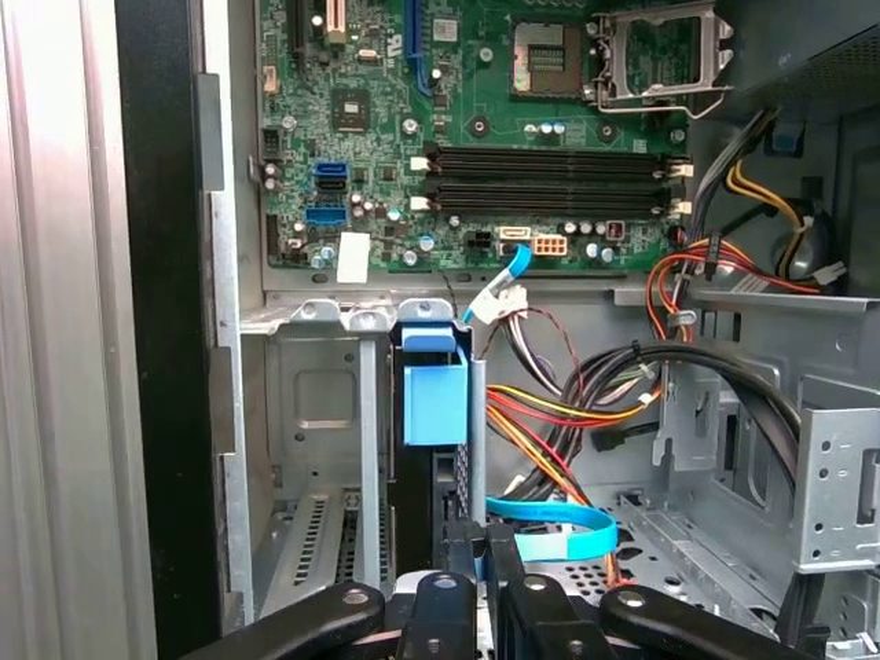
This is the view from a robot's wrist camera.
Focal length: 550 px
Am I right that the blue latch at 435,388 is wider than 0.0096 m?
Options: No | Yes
Yes
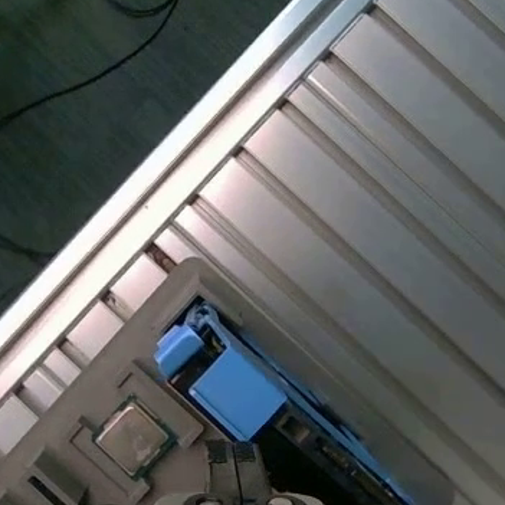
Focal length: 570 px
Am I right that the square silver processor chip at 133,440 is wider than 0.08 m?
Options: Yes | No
No
